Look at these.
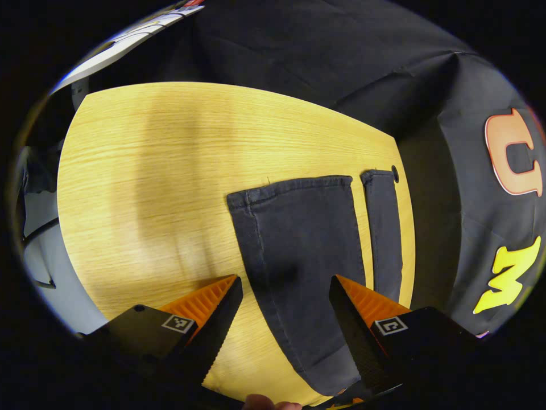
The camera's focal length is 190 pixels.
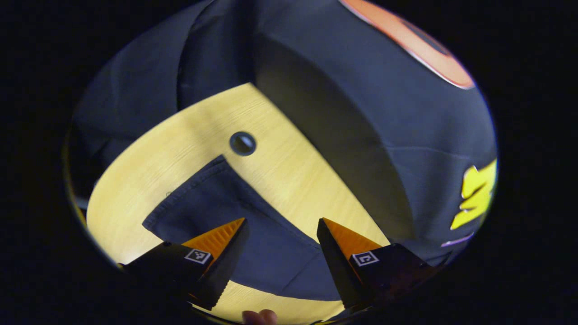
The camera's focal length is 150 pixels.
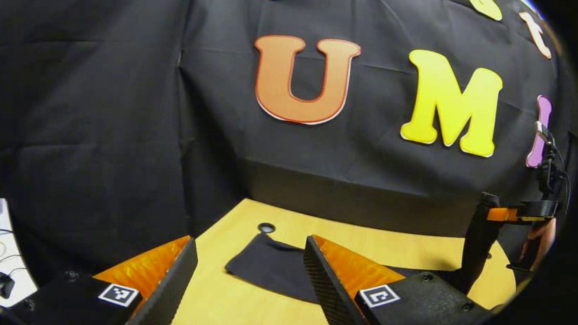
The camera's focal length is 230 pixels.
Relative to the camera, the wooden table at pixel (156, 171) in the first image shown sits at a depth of 11.4 cm.
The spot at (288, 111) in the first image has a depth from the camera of 20.1 cm.
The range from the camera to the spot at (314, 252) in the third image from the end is 18.9 cm.
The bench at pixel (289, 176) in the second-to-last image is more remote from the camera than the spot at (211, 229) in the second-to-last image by 12.2 cm.
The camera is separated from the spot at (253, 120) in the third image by 67.5 cm.
